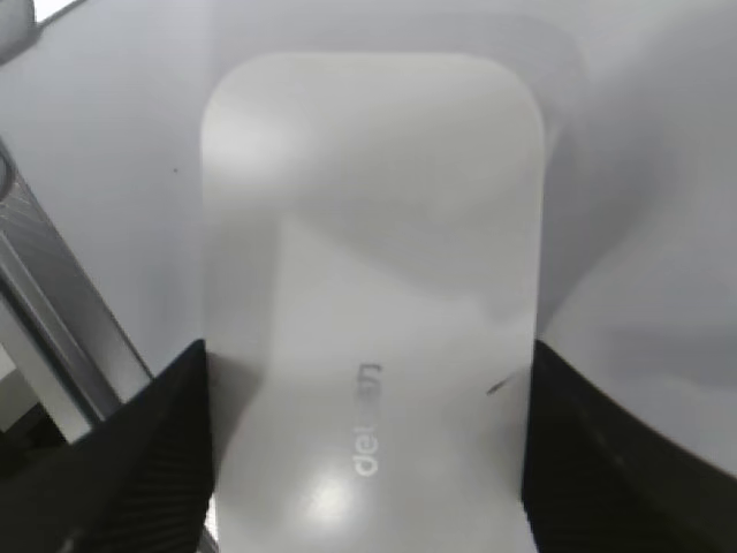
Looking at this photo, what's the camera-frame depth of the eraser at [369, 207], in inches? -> About 3.8 inches from the camera.
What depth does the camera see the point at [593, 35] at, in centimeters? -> Approximately 12.2 centimeters.
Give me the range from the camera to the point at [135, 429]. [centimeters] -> Its depth is about 8.3 centimeters.
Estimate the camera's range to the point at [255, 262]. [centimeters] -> It's 10.1 centimeters away.
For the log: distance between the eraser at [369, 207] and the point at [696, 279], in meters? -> Roughly 0.086 meters.
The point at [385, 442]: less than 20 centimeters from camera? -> yep
